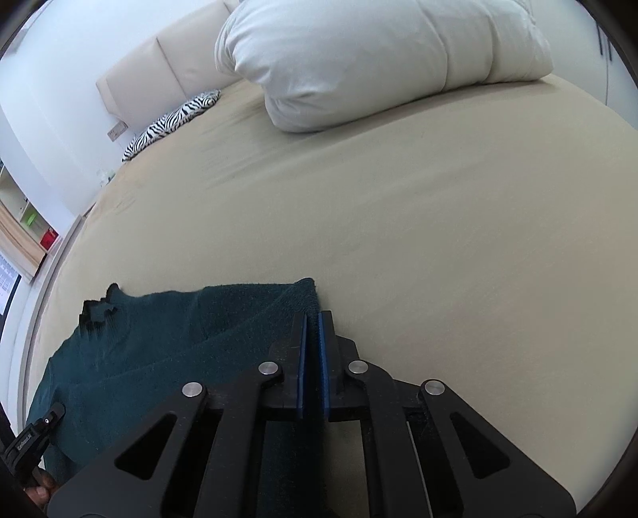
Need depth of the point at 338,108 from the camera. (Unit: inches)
Close to 9.9 inches.

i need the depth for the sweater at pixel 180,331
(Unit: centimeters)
Estimated at 14.7 centimeters.

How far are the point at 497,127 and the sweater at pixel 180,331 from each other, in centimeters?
34.3 centimeters or so.

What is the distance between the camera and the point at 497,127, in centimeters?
About 17.8 centimeters.

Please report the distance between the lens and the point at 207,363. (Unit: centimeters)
Its depth is about 12.5 centimeters.

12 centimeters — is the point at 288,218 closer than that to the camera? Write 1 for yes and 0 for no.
0

